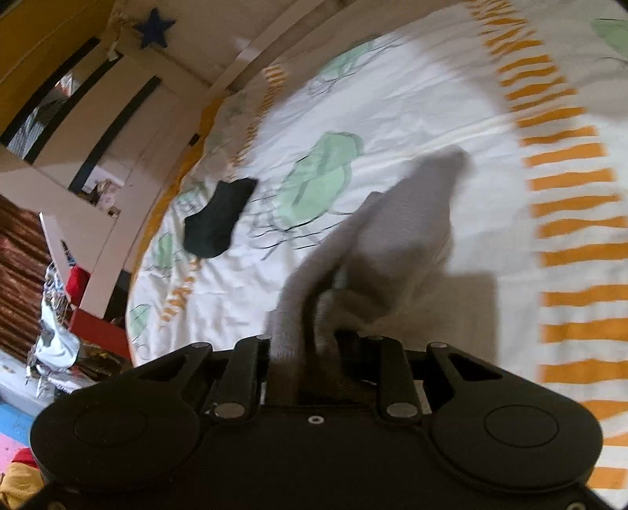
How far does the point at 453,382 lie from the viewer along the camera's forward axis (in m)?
0.065

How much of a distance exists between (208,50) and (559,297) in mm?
1515

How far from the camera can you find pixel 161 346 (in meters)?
0.638

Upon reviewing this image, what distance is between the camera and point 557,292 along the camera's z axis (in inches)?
6.54

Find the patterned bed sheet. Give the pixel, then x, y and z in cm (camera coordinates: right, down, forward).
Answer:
(392, 98), at (13.6, -29.1, 46.5)

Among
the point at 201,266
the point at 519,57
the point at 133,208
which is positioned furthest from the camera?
the point at 133,208

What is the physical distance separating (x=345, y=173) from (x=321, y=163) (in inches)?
3.94

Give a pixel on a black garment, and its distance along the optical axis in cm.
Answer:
(220,219), 70.2 cm

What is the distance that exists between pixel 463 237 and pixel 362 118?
1.182 feet

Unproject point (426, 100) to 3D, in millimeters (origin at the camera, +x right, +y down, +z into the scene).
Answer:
(173, -252, 398)

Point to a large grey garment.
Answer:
(397, 239)

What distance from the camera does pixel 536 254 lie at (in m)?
0.192

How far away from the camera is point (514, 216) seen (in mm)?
229

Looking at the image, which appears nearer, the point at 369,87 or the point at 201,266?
the point at 369,87

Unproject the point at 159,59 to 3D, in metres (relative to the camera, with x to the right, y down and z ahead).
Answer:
(-0.791, -1.004, 1.064)

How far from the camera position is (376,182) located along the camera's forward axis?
405 mm

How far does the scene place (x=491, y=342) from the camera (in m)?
0.189

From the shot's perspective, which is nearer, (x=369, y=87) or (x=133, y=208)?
(x=369, y=87)

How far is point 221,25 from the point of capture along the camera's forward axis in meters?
0.928

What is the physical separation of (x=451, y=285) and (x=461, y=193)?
113 mm
